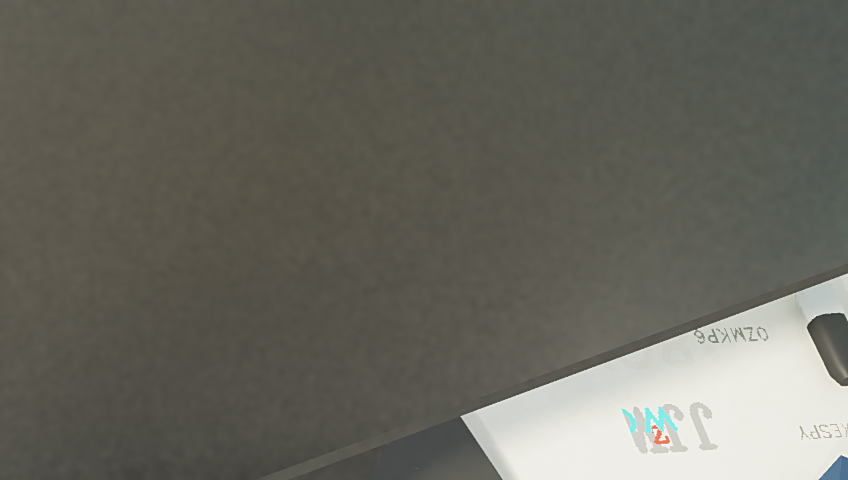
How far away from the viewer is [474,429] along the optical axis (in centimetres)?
105.8

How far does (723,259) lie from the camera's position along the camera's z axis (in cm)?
95.2

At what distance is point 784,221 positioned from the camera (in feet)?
3.135

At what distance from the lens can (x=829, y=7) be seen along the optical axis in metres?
0.812

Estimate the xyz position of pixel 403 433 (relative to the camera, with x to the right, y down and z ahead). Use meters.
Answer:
(-0.007, 0.066, 0.915)

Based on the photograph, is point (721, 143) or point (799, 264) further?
point (799, 264)

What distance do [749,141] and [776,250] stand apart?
11.7 centimetres

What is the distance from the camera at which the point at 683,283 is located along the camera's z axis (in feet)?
3.114

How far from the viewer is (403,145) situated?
0.722 metres

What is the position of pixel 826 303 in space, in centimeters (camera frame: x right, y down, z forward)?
(17.5, 2.8, 116.2)

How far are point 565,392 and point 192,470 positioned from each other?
28.8 centimetres

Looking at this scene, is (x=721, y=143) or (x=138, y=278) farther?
(x=721, y=143)

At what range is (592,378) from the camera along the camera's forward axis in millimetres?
1098

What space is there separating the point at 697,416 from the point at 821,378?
0.237 feet

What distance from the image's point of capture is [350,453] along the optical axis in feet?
2.958

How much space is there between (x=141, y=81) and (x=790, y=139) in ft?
1.092

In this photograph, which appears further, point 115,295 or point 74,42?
point 115,295
